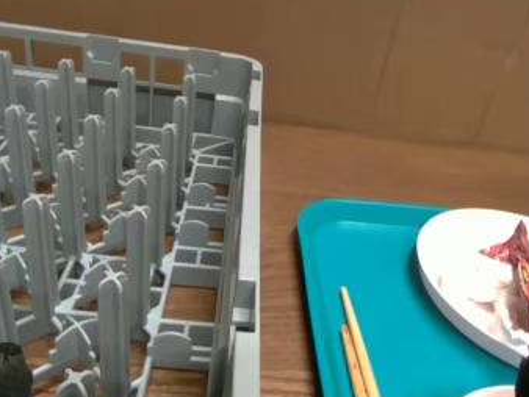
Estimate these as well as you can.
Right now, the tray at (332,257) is 0.308 metres from the gripper tips.
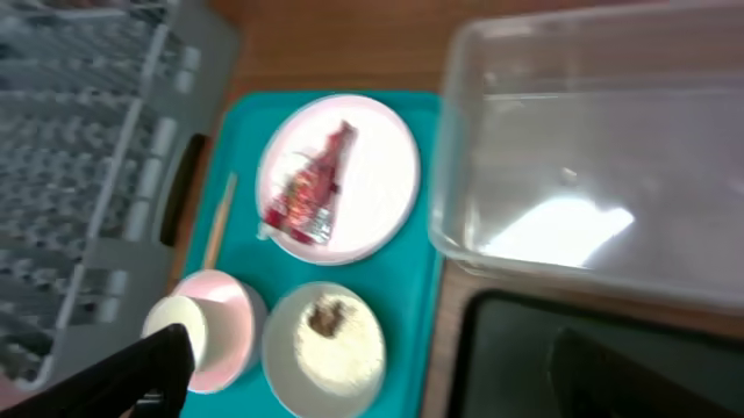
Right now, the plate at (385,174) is 0.302 metres from the gripper tips.
